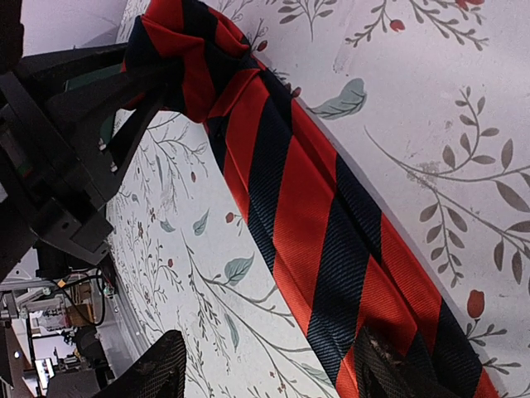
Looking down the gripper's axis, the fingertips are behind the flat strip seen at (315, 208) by 3 centimetres.
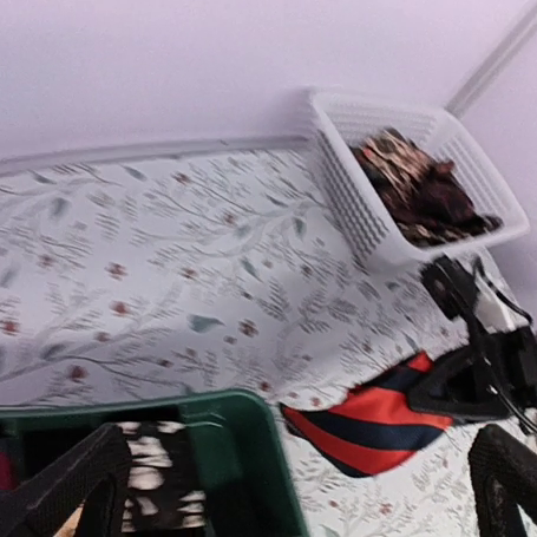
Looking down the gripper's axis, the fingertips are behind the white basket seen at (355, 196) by 38 centimetres.
